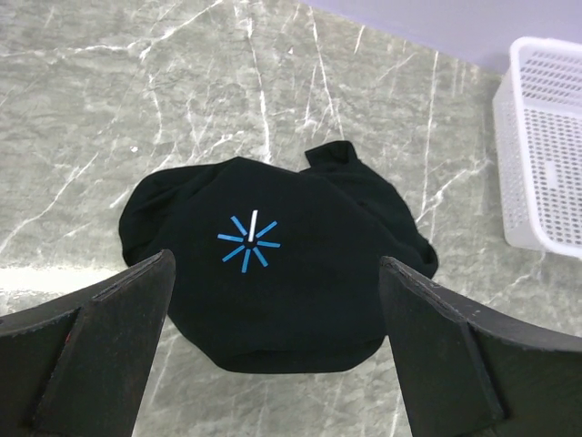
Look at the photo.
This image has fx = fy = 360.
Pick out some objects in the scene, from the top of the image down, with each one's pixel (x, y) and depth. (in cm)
- white plastic basket: [537, 104]; 63.2 cm
- black folded t-shirt: [277, 269]; 30.7 cm

